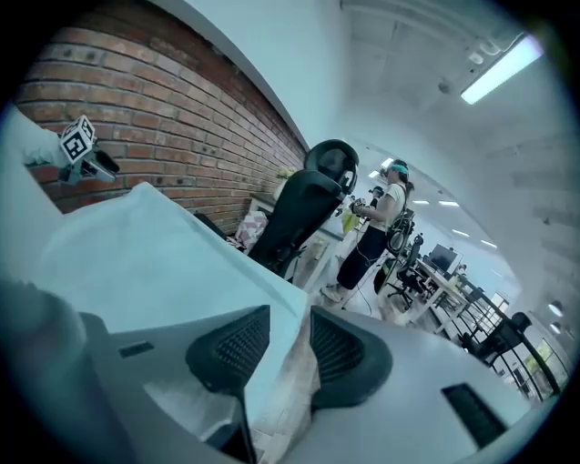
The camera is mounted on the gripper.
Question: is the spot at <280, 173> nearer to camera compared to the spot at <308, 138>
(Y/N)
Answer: Y

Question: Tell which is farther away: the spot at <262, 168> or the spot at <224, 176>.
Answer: the spot at <262, 168>

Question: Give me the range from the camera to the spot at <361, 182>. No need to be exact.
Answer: The depth is 4.64 m.

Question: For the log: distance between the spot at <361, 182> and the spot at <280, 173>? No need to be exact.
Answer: I'd say 4.69 m.

